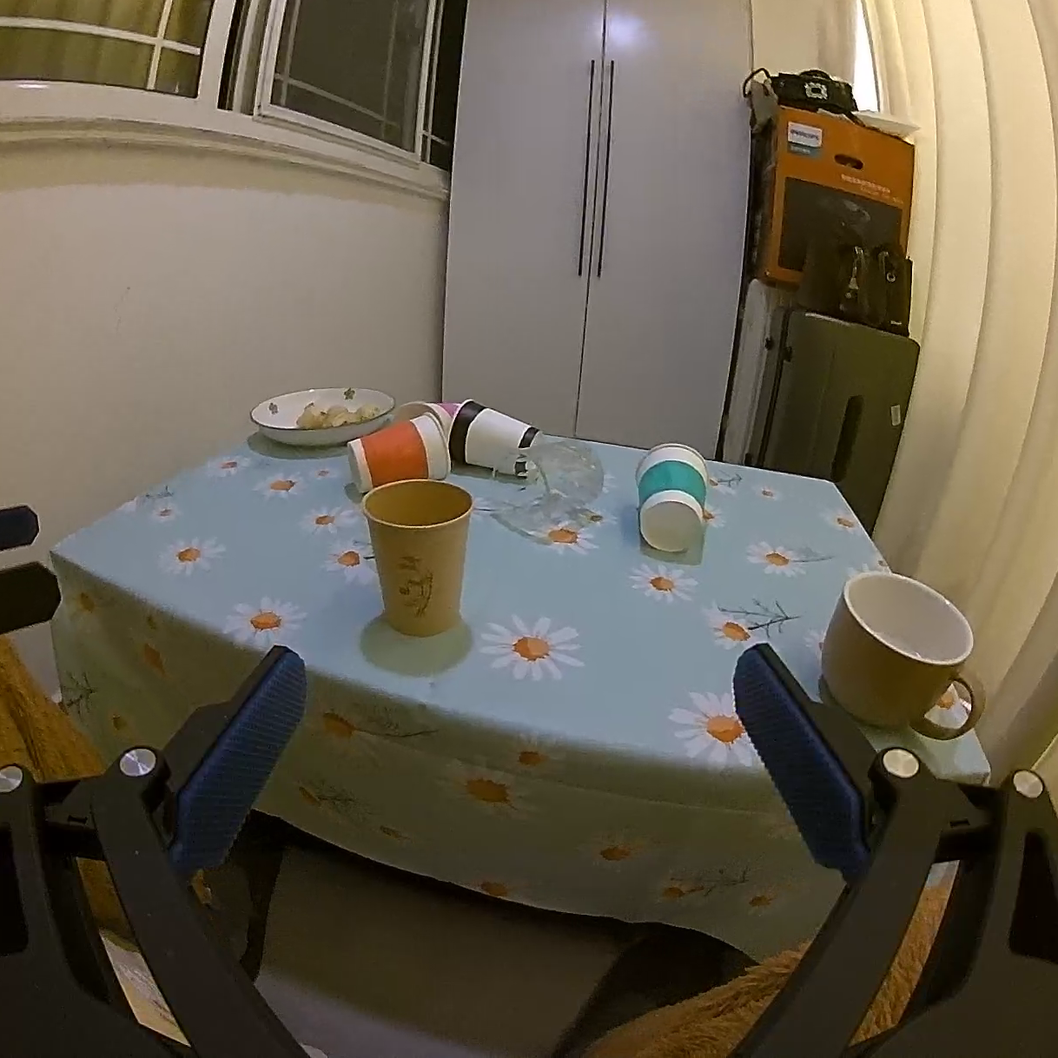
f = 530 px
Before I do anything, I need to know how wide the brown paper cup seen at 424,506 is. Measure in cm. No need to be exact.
5
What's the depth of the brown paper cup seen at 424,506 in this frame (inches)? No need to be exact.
14
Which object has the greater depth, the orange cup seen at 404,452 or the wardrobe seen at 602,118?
wardrobe
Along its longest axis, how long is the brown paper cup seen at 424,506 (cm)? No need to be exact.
10
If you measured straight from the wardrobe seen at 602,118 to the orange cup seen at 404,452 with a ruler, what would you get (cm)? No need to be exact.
156
